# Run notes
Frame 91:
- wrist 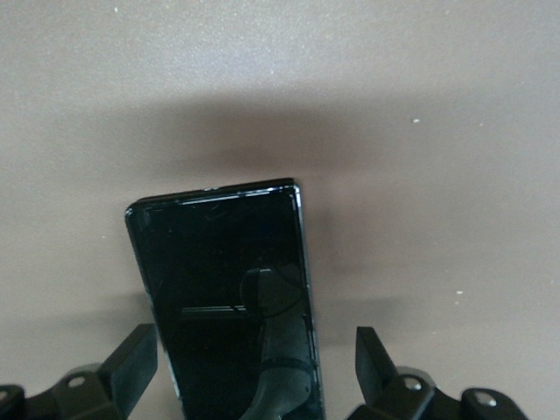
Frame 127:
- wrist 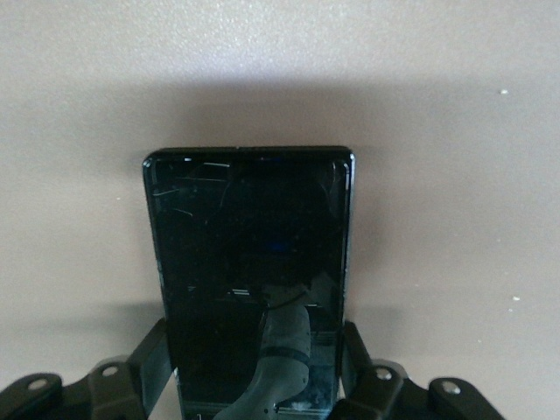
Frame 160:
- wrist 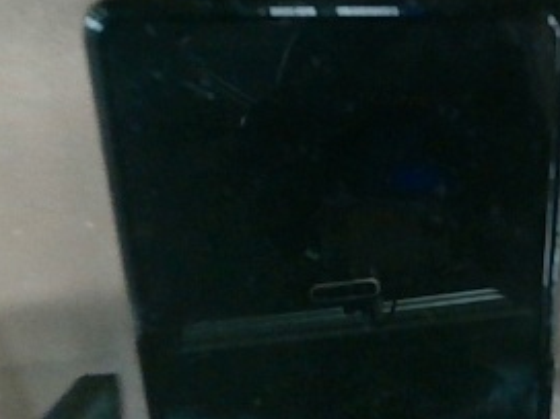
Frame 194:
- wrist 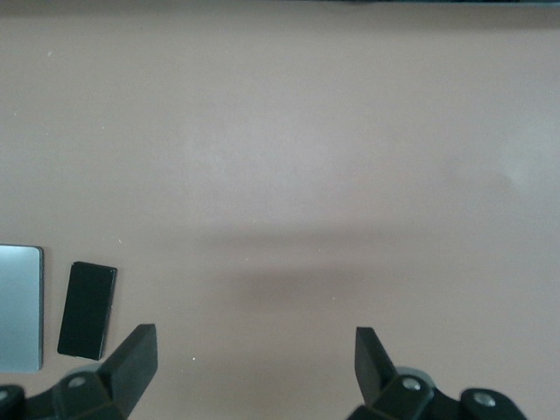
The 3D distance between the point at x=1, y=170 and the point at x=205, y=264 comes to 0.36 m.
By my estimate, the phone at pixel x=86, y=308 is 0.55 m from the camera.
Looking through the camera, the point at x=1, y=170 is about 0.54 m away.
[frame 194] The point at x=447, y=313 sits 0.58 m from the camera.
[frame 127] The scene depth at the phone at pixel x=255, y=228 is 0.12 m.
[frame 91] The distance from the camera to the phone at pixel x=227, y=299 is 0.15 m.
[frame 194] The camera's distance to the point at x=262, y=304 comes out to 0.57 m.
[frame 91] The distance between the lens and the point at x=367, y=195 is 0.14 m.
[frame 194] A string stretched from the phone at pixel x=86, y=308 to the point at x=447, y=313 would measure 0.61 m.
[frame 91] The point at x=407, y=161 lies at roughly 0.14 m from the camera.
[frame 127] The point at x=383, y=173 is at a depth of 0.12 m.
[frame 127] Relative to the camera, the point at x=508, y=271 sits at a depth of 0.14 m.
